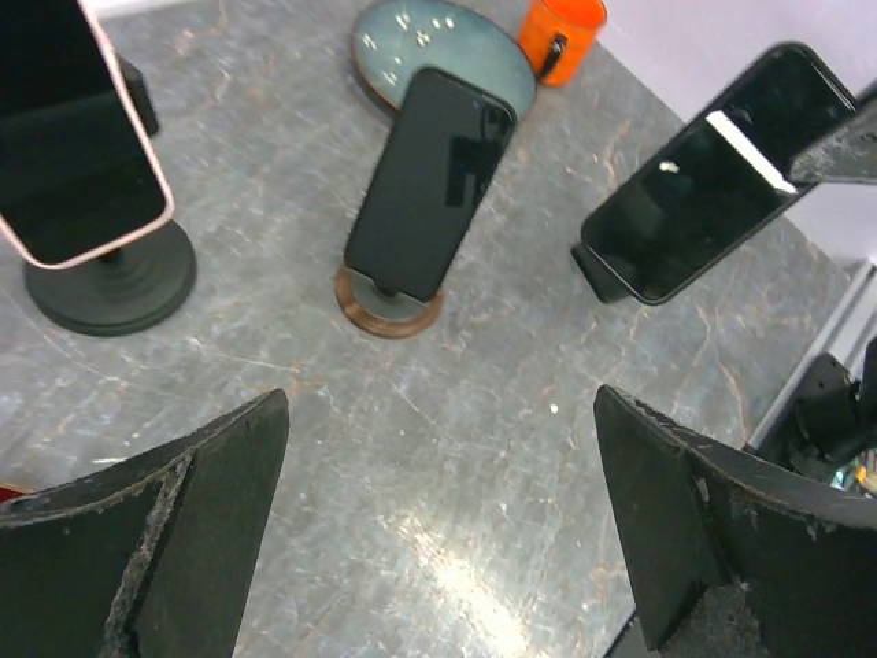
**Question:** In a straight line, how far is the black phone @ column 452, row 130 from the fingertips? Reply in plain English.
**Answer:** Straight-line range from the fingertips to the black phone @ column 452, row 130: 249 millimeters.

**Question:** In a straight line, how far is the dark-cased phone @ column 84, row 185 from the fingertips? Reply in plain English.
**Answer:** Straight-line range from the fingertips to the dark-cased phone @ column 84, row 185: 225 millimeters.

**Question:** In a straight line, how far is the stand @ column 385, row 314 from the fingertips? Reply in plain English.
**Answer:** Straight-line range from the fingertips to the stand @ column 385, row 314: 300 millimeters.

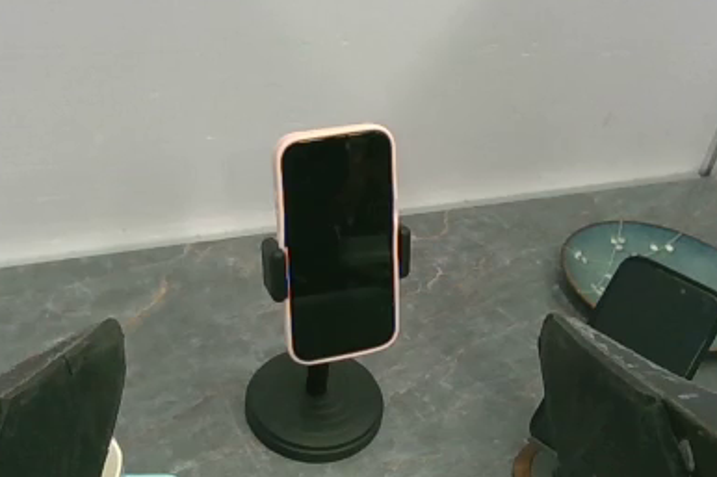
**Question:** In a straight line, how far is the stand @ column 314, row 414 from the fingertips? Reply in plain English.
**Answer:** Straight-line range from the fingertips to the stand @ column 314, row 414: 434 millimeters.

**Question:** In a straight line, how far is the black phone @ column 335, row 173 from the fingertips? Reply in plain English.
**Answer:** Straight-line range from the fingertips to the black phone @ column 335, row 173: 290 millimeters.

